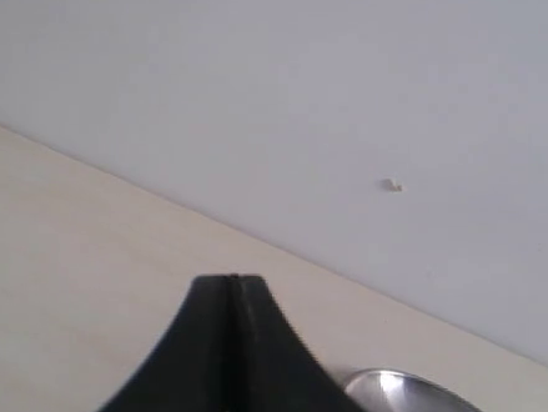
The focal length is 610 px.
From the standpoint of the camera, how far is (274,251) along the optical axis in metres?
0.73

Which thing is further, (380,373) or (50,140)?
(50,140)

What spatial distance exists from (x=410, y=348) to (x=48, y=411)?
15.62 inches

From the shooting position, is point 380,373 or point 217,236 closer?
point 380,373

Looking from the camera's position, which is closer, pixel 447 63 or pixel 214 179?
pixel 447 63

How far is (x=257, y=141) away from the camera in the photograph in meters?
0.69

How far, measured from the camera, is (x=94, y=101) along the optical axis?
0.67 metres

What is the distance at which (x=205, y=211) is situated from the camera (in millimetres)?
726

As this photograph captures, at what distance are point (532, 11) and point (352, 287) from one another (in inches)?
13.83

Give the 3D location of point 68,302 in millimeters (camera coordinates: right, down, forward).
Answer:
(-161, 75, 478)

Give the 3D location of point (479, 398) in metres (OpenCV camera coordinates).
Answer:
(0.199, 0.186, 0.640)

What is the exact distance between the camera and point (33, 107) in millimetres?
678

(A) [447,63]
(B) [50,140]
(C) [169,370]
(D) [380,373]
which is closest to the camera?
(C) [169,370]

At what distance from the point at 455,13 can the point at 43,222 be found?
0.45m

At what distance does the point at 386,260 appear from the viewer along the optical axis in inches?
29.34

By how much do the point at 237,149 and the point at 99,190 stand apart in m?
0.16

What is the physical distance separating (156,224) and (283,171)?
156mm

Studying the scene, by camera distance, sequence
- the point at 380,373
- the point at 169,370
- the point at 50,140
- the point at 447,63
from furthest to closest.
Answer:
the point at 50,140 > the point at 447,63 > the point at 380,373 > the point at 169,370

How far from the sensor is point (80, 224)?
0.59m

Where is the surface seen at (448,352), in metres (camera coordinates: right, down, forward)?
(0.187, 0.156, 0.700)

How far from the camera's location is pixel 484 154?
68.3cm

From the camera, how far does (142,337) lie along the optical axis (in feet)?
1.58

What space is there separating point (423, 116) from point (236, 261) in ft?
0.83
